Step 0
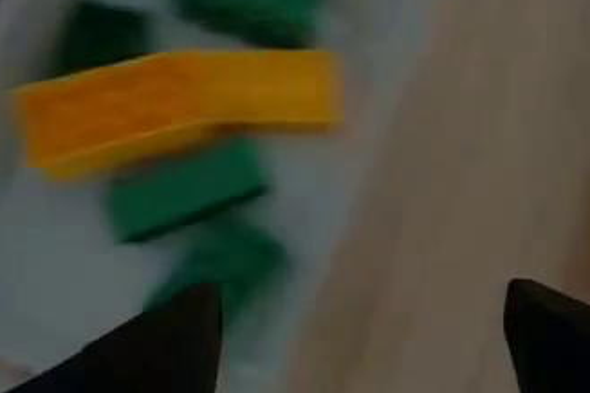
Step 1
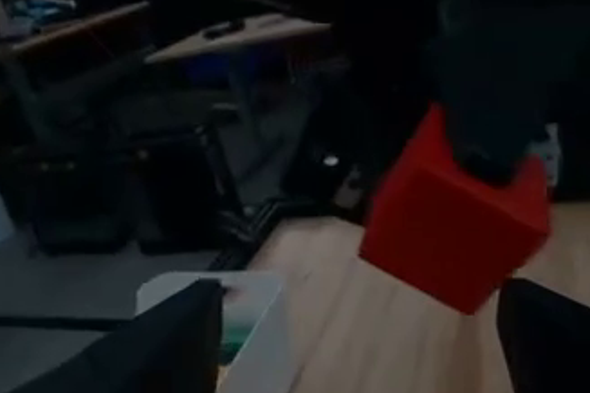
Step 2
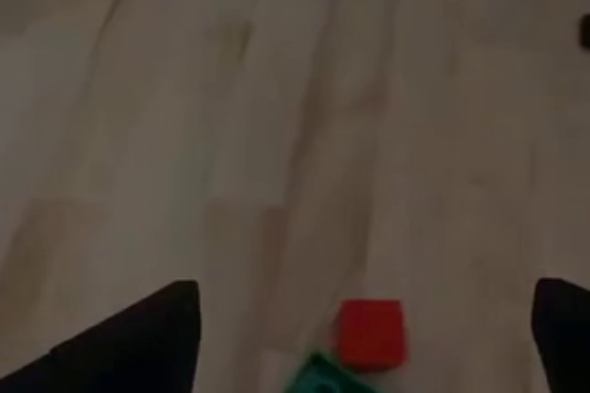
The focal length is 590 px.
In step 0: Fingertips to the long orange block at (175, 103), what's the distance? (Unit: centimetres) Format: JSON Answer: {"estimate_cm": 13.3}
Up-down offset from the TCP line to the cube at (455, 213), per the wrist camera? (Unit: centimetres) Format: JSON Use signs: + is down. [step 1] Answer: {"down_cm": -1.5}
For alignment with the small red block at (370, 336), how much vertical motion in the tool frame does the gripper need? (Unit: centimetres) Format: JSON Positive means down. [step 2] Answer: {"down_cm": 9.4}
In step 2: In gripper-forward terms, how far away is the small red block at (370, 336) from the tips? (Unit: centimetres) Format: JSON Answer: {"estimate_cm": 14.1}
